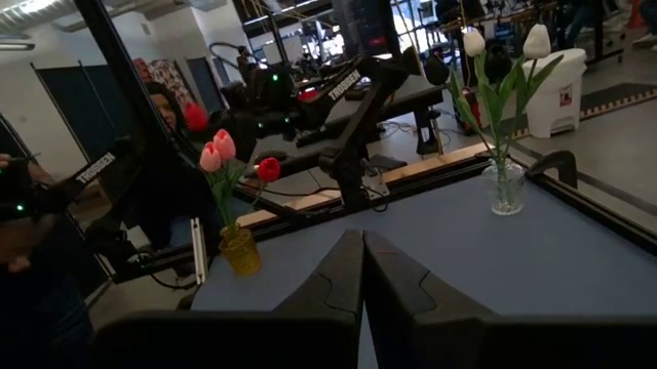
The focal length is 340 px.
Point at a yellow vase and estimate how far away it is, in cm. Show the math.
Location: (238, 247)
Edges: (228, 227), (251, 272)
Size in pixels = √((251 - 228)² + (272 - 227)²) = 51 px
Real size ≈ 10.6 cm
Depth = focal length × real size / size in pixels = 340 × 10.6 / 51 = 70.7 cm
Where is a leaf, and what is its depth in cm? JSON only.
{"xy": [541, 76], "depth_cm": 46.9}
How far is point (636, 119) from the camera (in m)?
2.525
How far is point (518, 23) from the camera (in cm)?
421.5
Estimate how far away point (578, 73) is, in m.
2.491
